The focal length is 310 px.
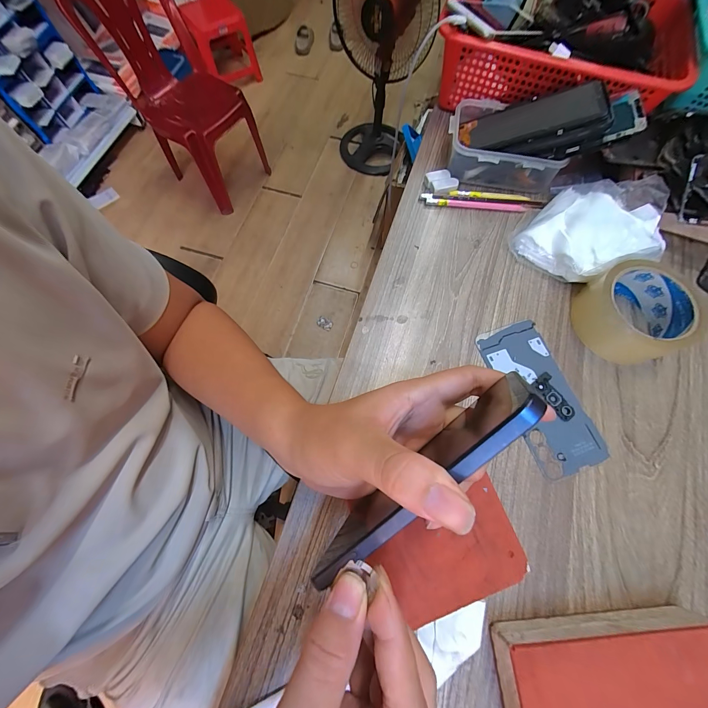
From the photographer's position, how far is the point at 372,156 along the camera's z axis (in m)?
1.373

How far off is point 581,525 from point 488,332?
19.5 centimetres

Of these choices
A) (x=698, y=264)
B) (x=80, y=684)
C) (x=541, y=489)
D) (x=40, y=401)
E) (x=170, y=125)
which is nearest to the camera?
(x=40, y=401)

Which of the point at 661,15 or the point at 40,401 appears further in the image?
the point at 661,15

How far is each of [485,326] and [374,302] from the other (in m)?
0.125

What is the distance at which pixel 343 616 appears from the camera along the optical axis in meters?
0.148

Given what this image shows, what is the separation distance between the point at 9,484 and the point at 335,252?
1173mm

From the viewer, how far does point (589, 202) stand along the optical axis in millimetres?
356

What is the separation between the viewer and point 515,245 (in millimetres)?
366

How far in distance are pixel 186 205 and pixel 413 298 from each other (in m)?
1.290

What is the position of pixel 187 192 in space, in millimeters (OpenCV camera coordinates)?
(-692, -668, 1284)

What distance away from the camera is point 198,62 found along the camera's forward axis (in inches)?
44.54

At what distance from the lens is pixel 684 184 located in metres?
0.336

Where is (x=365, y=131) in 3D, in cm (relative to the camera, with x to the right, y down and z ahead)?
(5.1, -102.7, 142.6)

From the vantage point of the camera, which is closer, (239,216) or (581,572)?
(581,572)

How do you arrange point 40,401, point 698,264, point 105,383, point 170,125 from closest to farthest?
point 40,401, point 105,383, point 698,264, point 170,125

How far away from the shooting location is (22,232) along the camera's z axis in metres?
0.181

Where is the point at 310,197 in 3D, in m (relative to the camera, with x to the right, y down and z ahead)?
(-0.186, -0.665, 1.317)

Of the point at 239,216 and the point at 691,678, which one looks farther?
the point at 239,216

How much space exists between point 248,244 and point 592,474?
1344 millimetres

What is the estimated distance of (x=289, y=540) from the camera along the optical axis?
26.7 centimetres

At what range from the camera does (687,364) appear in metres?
0.327

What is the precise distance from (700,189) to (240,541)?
0.692 metres
